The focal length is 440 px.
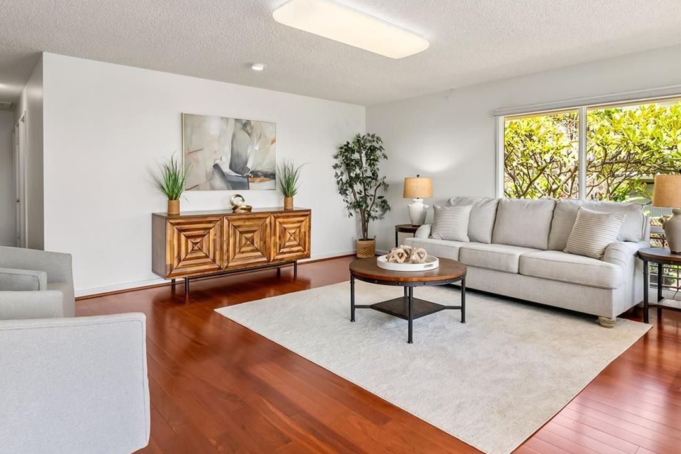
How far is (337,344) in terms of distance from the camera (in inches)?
128

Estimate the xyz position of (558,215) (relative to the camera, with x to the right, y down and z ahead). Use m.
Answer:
(2.25, -0.12, 4.36)

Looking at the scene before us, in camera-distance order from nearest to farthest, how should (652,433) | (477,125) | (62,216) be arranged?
(652,433), (62,216), (477,125)

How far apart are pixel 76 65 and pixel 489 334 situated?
4.68 m

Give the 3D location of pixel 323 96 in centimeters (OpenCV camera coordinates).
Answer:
(-23, -195, 641)

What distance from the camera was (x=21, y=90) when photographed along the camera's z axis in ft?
20.1

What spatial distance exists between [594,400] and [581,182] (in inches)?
119

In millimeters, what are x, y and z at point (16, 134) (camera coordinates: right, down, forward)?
(-5200, -1532, 7416)

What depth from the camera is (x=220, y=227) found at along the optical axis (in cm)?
499

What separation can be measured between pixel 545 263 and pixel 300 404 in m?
2.53

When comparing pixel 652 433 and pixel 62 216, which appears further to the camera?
pixel 62 216

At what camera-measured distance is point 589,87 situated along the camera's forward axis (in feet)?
14.3

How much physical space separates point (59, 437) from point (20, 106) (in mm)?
6673

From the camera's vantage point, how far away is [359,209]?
6978 mm

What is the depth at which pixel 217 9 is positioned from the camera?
3122 mm

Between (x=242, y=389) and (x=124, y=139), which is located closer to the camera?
(x=242, y=389)

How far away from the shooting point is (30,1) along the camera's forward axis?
3091 millimetres

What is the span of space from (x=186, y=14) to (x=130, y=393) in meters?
2.70

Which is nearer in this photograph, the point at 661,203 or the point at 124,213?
the point at 661,203

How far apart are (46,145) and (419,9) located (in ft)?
12.4

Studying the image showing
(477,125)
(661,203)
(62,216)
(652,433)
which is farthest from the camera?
(477,125)

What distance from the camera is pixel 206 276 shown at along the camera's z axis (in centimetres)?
546

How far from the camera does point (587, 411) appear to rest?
7.38ft
